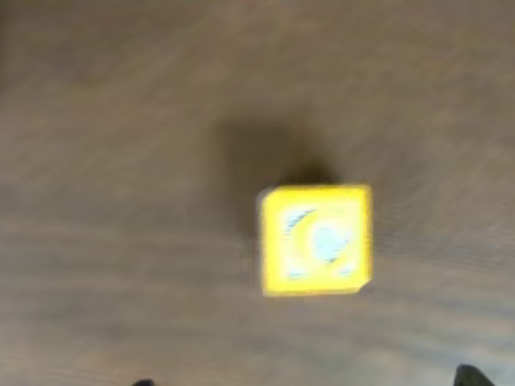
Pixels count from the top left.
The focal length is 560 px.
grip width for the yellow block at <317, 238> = 3 centimetres
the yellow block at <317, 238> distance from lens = 17 centimetres
